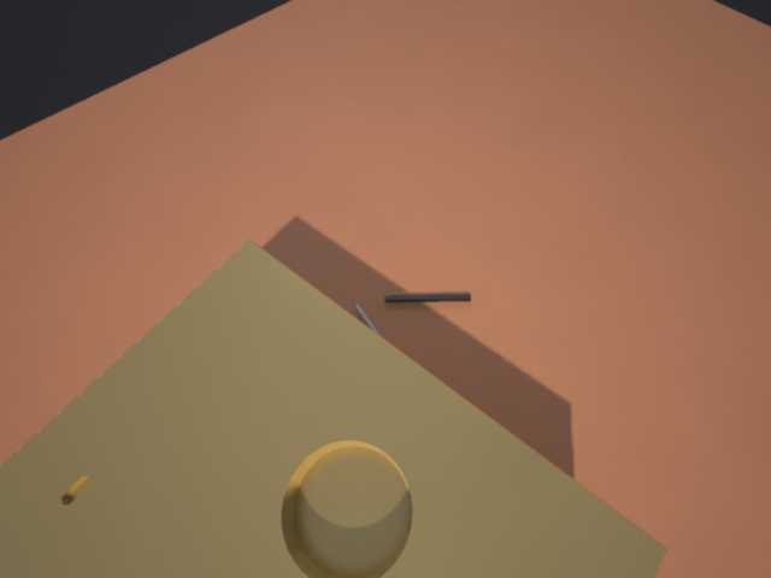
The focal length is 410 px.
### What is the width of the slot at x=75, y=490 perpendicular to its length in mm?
5

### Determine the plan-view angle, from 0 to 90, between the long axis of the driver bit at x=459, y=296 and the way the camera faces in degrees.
89

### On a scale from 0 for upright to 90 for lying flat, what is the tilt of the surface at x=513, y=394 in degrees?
90

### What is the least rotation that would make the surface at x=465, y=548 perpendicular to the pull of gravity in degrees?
0

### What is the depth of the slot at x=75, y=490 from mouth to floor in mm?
3

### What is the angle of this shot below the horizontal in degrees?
63

